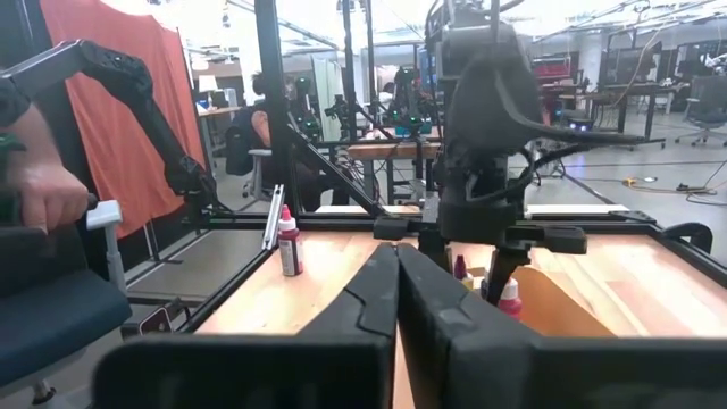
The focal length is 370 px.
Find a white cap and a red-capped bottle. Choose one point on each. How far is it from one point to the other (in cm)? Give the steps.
White cap: pixel (511, 288), depth ~ 34.7 cm
Red-capped bottle: pixel (289, 233), depth ~ 61.0 cm
Offset across the image ~ 26.5 cm
Depth offset = 61.0 - 34.7 = 26.3 cm
Straight-line distance = sqrt(offset across the image**2 + depth offset**2) = sqrt(26.5**2 + 26.3**2) = 37.3 cm
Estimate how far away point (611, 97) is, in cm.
421.7
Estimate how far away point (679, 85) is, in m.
4.09
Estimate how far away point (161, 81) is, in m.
2.75
